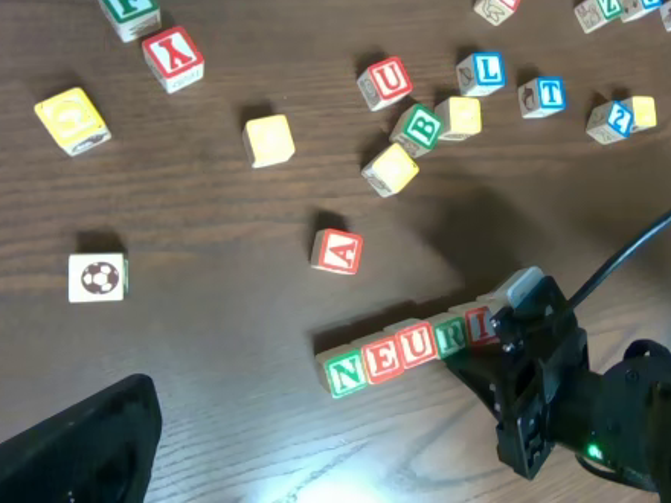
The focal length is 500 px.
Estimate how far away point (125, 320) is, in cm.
34.8
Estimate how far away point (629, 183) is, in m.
0.534
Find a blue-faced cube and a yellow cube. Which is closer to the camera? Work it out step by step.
Blue-faced cube: pixel (481, 75), depth: about 43.6 cm
Yellow cube: pixel (267, 142), depth: about 36.5 cm
Compare the depths: 36.5 < 43.6
Closer to the camera: yellow cube
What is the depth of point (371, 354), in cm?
38.1
